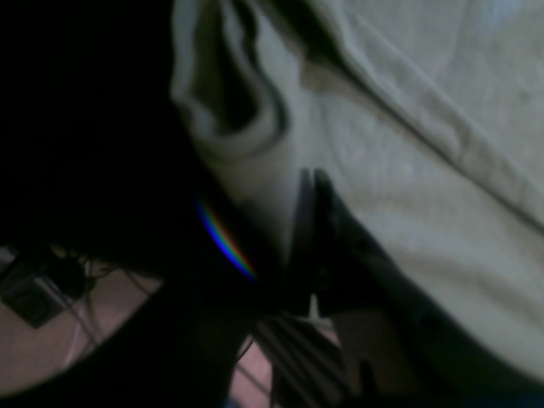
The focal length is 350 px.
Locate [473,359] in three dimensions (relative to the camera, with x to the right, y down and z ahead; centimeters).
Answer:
(3.2, 2.5, 5.3)

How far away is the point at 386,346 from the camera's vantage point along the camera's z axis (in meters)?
0.06

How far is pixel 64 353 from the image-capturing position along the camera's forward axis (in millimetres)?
766

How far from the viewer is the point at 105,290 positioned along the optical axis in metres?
0.78

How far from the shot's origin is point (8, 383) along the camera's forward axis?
2.404 ft

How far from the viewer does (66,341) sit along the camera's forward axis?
767mm

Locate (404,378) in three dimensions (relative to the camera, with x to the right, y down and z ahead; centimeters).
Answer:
(2.3, 3.0, 5.8)

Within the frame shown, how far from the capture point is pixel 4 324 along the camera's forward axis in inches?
28.62

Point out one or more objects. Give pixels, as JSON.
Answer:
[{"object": "T-shirt", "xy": [452, 167]}]

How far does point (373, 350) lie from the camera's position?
6.9 centimetres

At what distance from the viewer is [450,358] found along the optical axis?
0.05 m
